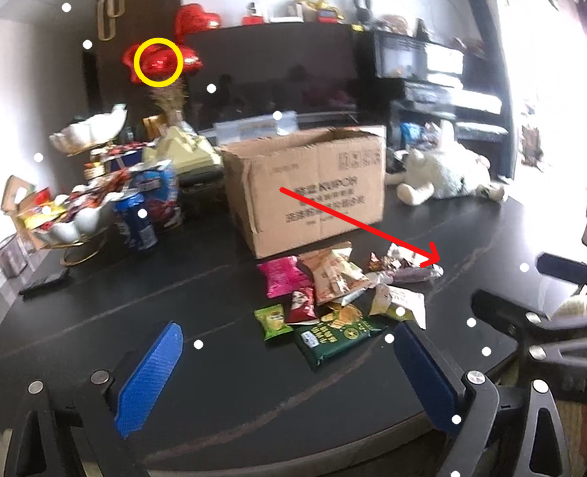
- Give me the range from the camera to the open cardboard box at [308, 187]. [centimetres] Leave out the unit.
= 36
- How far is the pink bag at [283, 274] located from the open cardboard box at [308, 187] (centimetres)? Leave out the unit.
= 13
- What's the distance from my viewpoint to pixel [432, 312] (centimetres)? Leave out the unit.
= 27
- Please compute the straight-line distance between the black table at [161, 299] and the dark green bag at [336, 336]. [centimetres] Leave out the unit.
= 24
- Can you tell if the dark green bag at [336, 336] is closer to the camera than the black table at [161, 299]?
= Yes
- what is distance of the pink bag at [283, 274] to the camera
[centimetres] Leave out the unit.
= 32
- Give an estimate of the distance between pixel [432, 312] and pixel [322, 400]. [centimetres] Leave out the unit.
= 17
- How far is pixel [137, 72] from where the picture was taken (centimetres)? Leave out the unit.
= 124
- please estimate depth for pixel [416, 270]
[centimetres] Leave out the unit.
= 32
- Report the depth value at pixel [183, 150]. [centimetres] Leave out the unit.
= 56
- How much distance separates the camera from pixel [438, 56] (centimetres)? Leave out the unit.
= 153
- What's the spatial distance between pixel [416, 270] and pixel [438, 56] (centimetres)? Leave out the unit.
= 220
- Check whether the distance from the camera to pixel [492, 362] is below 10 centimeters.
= No
